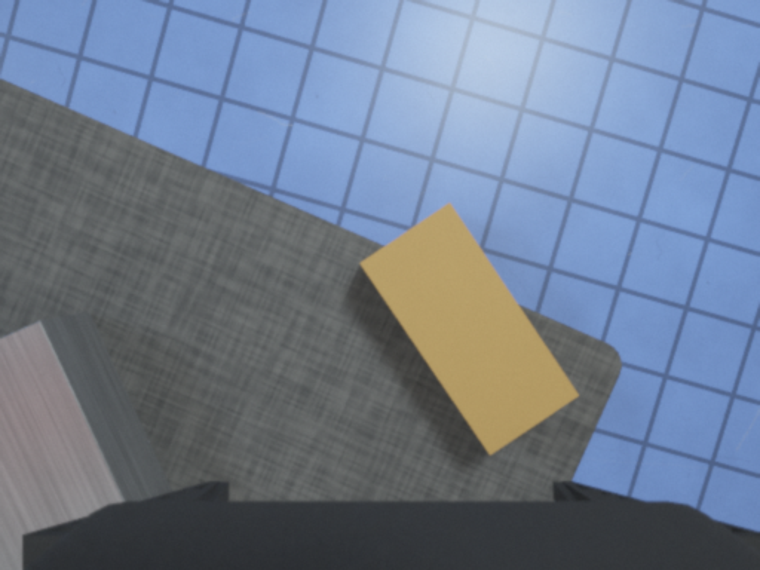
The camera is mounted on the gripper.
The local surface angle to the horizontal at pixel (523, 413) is 0 degrees.
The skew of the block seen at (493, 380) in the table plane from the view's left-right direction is 56 degrees.
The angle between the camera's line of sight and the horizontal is 87 degrees.
